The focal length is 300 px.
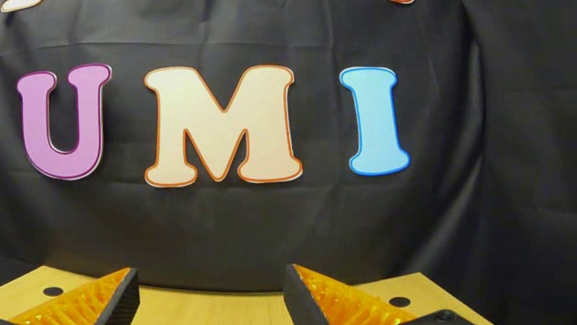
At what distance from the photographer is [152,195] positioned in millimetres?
617

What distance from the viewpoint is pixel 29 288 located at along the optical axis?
18.93 inches

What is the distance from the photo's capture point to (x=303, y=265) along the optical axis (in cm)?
71.3

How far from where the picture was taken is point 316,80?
0.707 metres

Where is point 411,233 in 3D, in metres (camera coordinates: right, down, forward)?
(0.377, 0.239, 0.795)

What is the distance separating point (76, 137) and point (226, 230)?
441 mm

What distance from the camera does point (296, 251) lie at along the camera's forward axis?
705mm

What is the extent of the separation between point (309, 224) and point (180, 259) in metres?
0.333

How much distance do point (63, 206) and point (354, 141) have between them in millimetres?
759

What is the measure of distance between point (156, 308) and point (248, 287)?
0.241 meters

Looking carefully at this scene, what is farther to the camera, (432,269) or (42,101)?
(432,269)

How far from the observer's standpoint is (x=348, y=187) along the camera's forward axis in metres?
0.722

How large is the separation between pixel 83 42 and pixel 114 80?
0.166 meters

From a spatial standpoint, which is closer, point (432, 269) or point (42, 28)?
point (42, 28)

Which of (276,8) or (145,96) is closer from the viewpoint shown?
(145,96)

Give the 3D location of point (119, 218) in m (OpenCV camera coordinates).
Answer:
(-0.393, 0.162, 0.602)

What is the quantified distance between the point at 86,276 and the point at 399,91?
41.31 inches

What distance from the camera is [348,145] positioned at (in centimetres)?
72.1

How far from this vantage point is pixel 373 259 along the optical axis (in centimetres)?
76.6

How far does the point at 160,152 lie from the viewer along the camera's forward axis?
613mm

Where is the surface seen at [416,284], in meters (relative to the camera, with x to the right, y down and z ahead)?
(0.407, 0.410, 0.747)
